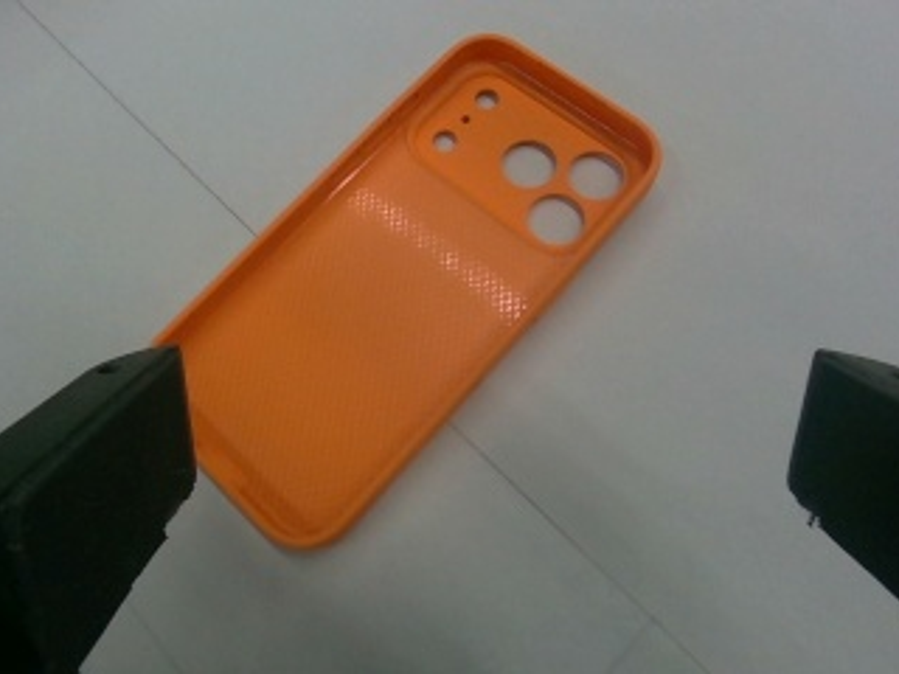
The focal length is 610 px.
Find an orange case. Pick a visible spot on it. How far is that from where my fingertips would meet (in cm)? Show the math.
Where the fingertips would meet: pixel (479, 383), depth ≈ 11.2 cm
Orange case: pixel (346, 329), depth ≈ 17.4 cm
Forward = object depth - fingertip depth = 17.4 - 11.2 = 6.2 cm
Right of the fingertips ≈ -3.3 cm
Down from the fingertips ≈ -1.1 cm
Total distance = sqrt(forward^2 + right^2 + down^2) = sqrt(6.2^2 + (-3.3)^2 + (-1.1)^2) = 7.1 cm
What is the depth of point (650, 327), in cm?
17.0
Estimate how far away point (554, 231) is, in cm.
18.1
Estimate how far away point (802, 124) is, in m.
0.187
